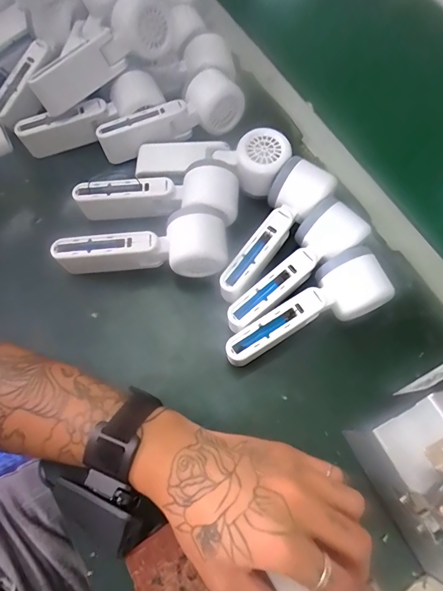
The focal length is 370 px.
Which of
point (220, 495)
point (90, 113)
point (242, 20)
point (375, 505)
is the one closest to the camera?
point (220, 495)

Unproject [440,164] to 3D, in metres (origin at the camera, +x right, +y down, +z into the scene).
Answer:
(0.762, -0.457, 1.286)

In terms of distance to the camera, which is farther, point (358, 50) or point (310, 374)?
point (358, 50)

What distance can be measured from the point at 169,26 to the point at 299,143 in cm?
19.1

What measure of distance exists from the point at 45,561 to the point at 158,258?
0.350 metres

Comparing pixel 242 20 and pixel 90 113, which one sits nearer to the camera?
pixel 90 113

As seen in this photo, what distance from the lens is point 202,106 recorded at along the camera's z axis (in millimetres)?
417

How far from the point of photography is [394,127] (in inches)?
47.23

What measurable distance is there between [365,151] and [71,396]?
1320 millimetres

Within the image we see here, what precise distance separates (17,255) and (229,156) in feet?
0.824

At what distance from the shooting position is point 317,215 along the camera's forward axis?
35.4cm

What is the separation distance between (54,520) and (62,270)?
29.4cm

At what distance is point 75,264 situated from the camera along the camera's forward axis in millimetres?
362

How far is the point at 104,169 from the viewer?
0.426 metres

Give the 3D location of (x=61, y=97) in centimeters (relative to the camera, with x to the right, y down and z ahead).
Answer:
(-17.9, -22.2, 41.3)

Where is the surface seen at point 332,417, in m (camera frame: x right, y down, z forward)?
(0.103, 0.113, 0.342)

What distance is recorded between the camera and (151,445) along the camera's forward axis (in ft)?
0.846

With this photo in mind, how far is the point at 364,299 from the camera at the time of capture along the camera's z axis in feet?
1.083

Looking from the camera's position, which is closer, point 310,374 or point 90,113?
point 310,374

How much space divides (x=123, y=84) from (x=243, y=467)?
40.1 centimetres

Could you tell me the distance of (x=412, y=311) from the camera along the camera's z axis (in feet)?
1.232

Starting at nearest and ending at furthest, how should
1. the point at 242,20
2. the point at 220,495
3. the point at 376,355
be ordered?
the point at 220,495, the point at 376,355, the point at 242,20

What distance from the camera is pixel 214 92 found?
40.5cm
